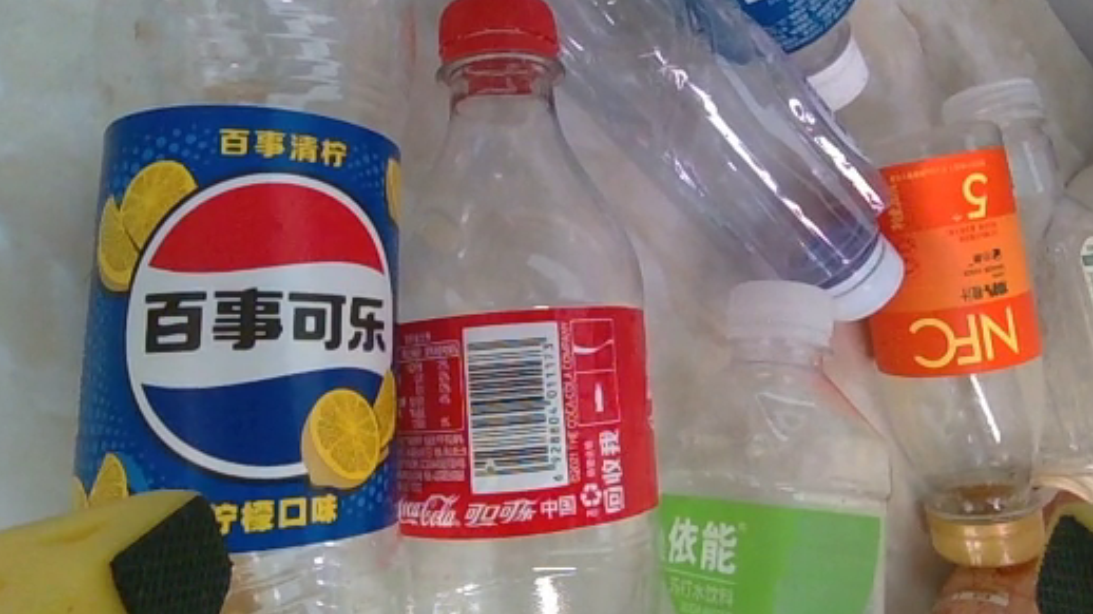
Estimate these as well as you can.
For the orange NFC bottle at (959, 334), is its width over 1 inch? (Y/N)
Y.
how long is the thing, the orange NFC bottle at (959, 334)
Looks like 6.2 inches.
Which is closer to where the photo was taken from, the blue-capped Pepsi bottle at (237, 387) or the red-labelled bottle at (526, 461)?
The blue-capped Pepsi bottle is the nearer one.
How long would a straight line from the red-labelled bottle at (526, 461) to the blue-capped Pepsi bottle at (237, 387) be?
About 2.3 inches apart.
How far is the orange NFC bottle at (959, 334) from where the picture was taken?
About 11.2 inches from the camera.
